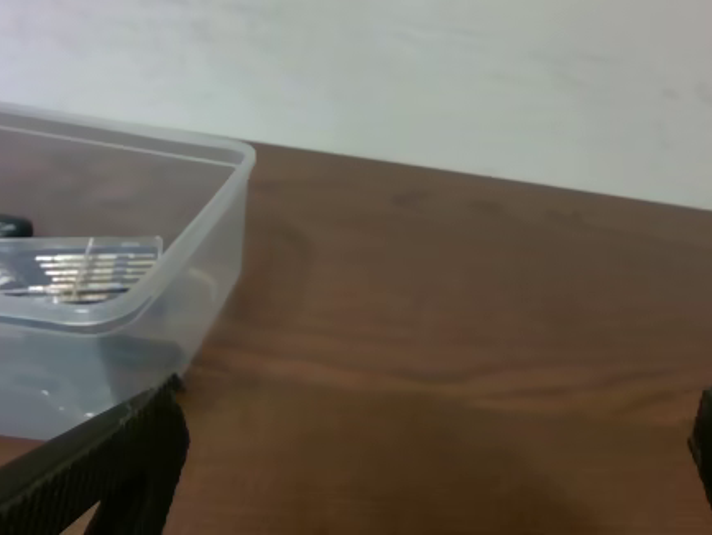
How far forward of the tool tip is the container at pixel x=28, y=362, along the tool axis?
10.8 cm

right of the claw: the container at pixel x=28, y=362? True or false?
False

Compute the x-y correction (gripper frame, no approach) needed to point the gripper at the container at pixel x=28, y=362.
Left by 17.2 cm, down by 7.0 cm

